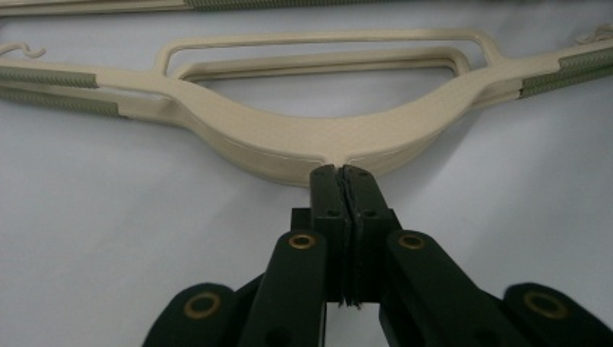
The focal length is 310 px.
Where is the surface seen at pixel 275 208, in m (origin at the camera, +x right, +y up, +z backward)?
(-0.014, -0.016, -0.143)

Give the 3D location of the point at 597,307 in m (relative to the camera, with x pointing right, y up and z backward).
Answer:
(0.116, -0.053, -0.124)

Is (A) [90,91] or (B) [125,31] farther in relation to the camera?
(B) [125,31]

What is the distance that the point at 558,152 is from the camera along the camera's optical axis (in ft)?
0.489

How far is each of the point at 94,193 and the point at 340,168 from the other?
4.85 inches

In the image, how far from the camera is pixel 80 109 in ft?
0.531

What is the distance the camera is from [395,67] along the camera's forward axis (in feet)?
0.553

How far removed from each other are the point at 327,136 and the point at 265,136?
0.065ft

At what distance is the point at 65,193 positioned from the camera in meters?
0.149

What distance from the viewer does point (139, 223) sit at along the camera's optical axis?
14.3 cm

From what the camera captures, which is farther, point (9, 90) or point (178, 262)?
point (9, 90)

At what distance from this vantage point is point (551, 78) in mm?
153

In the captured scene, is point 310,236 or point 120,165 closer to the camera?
point 310,236

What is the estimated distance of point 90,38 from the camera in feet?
0.604

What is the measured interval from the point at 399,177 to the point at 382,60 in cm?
6.5

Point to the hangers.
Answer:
(289, 140)

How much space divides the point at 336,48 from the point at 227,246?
0.120 m

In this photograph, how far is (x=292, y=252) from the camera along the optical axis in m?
0.067
